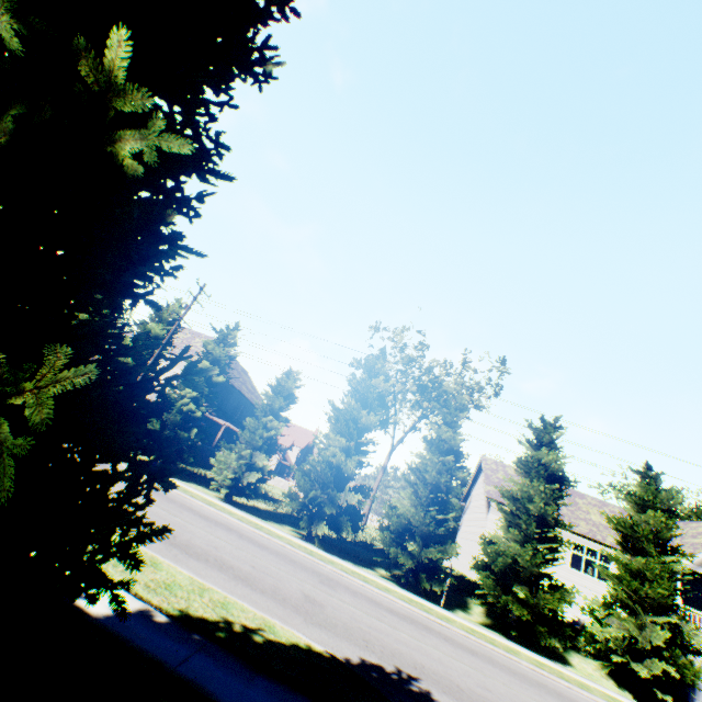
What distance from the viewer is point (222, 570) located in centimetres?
874

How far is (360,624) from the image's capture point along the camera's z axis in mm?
9273

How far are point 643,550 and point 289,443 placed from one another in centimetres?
4782

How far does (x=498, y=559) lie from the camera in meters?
17.3

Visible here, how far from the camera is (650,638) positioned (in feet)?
51.3

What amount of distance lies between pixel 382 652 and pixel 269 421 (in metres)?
16.0

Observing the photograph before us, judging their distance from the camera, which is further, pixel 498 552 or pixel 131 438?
pixel 498 552

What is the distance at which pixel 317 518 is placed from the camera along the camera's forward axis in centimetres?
1888

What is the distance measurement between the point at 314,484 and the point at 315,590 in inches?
416

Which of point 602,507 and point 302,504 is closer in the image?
point 302,504

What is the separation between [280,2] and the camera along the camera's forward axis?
3635mm

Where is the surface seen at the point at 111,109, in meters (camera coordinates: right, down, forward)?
(-1.44, -1.45, 2.10)

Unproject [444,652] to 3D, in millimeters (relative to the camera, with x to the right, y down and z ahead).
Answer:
(2724, 8746, 10195)

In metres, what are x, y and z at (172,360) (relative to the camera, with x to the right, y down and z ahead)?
(-1.41, 0.07, 2.78)

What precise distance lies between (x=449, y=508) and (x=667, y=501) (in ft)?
37.1

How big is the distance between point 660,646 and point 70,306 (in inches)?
993

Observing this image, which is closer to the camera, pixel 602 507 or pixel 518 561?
pixel 518 561

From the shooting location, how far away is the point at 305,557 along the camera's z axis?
14977 millimetres

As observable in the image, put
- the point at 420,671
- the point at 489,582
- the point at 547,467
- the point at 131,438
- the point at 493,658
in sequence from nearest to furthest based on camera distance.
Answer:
the point at 131,438
the point at 420,671
the point at 493,658
the point at 489,582
the point at 547,467

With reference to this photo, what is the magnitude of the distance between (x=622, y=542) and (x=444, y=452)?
1015 centimetres

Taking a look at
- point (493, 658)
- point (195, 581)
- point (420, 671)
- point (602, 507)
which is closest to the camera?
point (195, 581)

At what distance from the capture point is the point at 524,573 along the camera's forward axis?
17.6m

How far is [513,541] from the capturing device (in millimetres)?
18703
